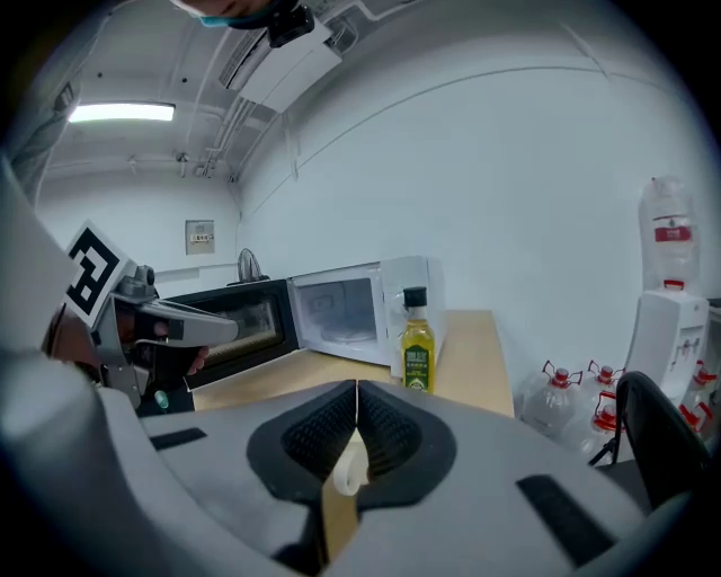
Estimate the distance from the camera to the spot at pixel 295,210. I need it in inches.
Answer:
56.4
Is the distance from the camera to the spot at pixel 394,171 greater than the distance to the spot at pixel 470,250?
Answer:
Yes
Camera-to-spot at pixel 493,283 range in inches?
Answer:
27.2
